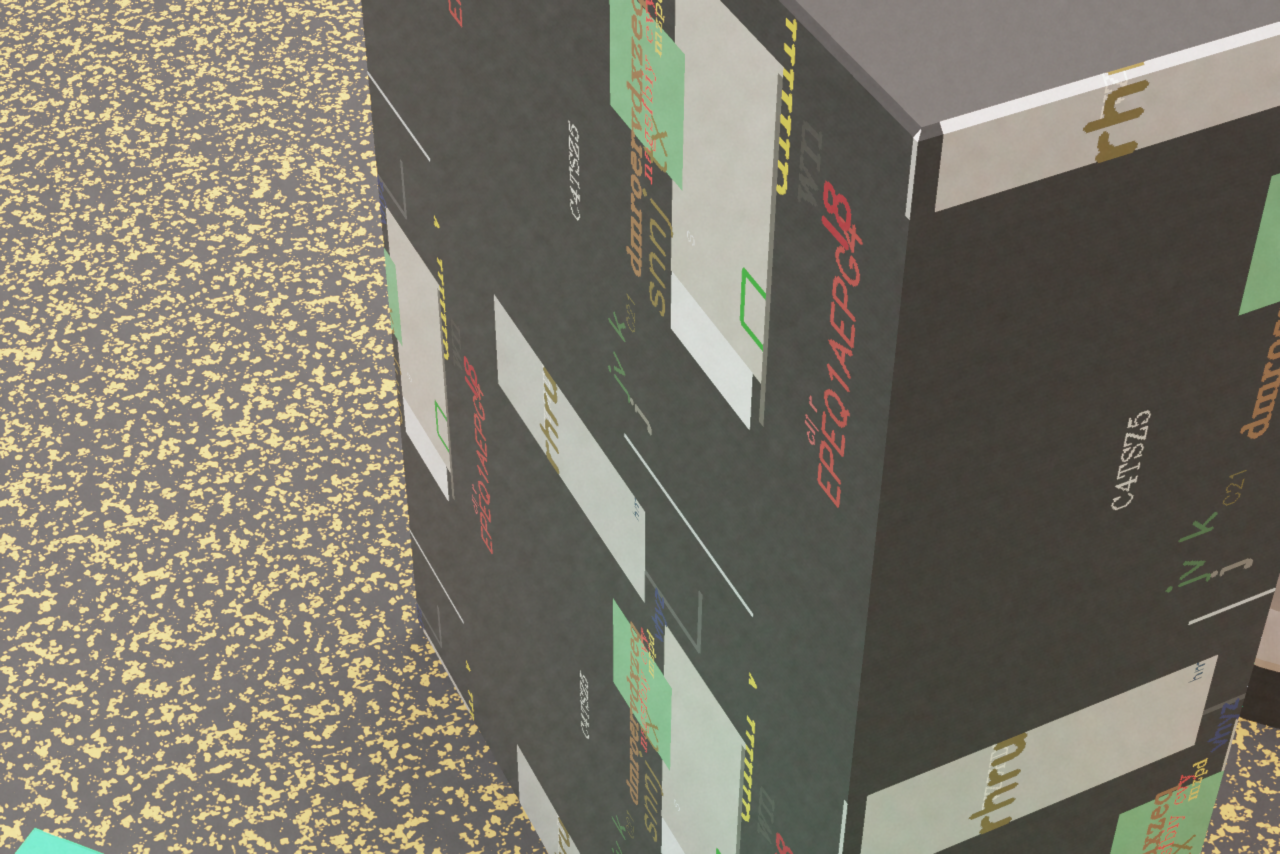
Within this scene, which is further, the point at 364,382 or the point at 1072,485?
the point at 364,382

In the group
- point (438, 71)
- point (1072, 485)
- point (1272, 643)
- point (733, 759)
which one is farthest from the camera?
point (1272, 643)

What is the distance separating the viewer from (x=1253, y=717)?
0.42 m

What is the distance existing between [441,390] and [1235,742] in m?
0.16

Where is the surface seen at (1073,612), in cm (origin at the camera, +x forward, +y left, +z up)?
(25.8, -4.9, -2.1)

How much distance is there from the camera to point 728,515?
0.27 metres

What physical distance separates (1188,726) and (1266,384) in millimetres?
58

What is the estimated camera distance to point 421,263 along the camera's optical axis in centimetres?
36.1

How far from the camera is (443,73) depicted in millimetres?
320

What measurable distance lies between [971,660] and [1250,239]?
5.7 cm

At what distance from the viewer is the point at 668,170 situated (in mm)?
254

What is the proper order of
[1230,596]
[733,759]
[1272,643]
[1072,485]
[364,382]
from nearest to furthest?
[1072,485]
[1230,596]
[733,759]
[1272,643]
[364,382]

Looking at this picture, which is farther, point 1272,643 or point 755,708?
point 1272,643

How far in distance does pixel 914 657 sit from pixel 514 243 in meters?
0.09

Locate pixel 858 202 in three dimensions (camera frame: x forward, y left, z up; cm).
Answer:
(21.3, -2.0, 2.1)

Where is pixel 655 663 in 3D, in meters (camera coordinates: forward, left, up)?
(0.312, -0.002, -0.032)

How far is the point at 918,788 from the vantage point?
26.7cm

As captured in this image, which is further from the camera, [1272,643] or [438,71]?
[1272,643]

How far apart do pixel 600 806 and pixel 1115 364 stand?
15.5cm

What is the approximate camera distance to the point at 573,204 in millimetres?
286

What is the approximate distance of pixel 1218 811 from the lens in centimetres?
41.0

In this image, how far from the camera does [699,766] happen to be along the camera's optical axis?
308mm

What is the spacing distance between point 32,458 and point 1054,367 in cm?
30.1
